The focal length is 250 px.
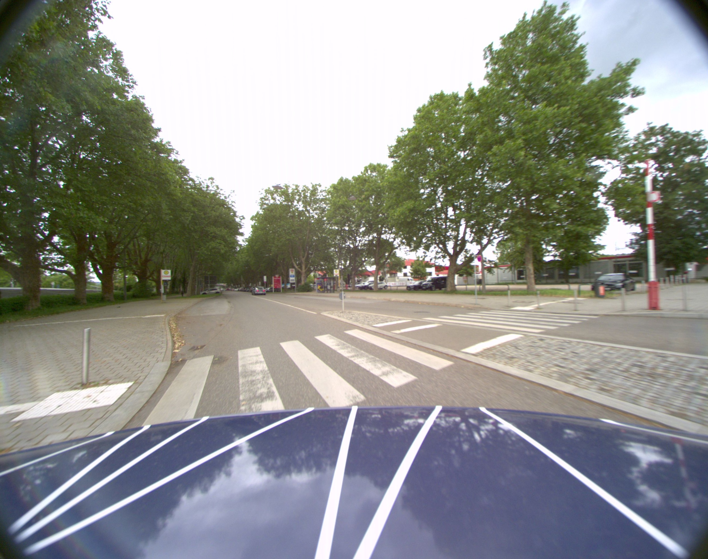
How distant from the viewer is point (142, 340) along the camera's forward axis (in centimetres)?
773

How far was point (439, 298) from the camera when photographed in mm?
22446

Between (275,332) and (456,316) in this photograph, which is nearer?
(275,332)

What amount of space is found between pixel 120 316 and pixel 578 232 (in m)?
29.2

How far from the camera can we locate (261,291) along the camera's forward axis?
44537 millimetres

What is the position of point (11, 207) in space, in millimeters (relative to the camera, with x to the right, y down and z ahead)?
(-16371, -3550, 11850)

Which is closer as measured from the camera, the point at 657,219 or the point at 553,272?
the point at 657,219

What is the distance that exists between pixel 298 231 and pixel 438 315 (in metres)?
39.2

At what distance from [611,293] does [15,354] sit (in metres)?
29.2

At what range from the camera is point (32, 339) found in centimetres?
821

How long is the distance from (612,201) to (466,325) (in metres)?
16.1

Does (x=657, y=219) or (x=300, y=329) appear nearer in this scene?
(x=300, y=329)

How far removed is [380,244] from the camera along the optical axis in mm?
44162

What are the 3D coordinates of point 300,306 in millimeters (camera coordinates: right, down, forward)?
(-4185, 1820, 18942)

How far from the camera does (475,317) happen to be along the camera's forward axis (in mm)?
12300

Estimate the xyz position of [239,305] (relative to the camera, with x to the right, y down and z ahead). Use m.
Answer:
(-10.51, 2.13, 22.61)

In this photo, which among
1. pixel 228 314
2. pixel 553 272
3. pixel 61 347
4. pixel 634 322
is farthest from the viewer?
pixel 553 272

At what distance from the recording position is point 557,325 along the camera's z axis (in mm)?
9194

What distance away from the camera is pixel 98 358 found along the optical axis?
583 cm

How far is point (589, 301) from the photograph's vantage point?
1582 centimetres

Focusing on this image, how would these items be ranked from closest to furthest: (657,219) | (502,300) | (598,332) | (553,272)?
(598,332)
(502,300)
(657,219)
(553,272)

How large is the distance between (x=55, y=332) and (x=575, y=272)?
49754 millimetres

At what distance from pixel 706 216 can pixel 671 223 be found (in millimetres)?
2132
